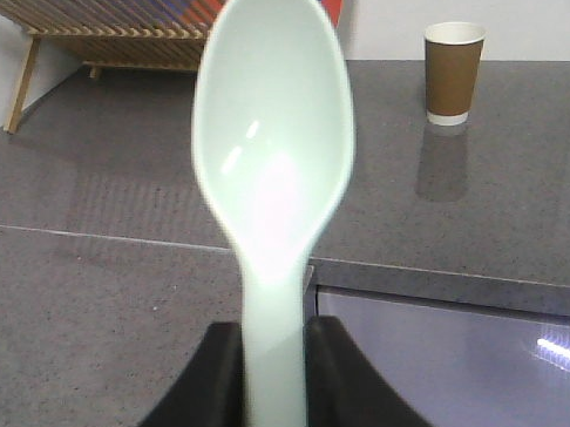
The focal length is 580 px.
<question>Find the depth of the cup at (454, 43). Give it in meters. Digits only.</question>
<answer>0.782</answer>
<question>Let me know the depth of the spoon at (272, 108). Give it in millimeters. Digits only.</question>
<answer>179</answer>
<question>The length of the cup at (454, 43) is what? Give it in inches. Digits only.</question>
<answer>5.8</answer>
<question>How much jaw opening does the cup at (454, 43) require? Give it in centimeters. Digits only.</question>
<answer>6.8</answer>
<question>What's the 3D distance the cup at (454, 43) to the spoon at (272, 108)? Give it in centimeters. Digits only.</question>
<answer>68.1</answer>
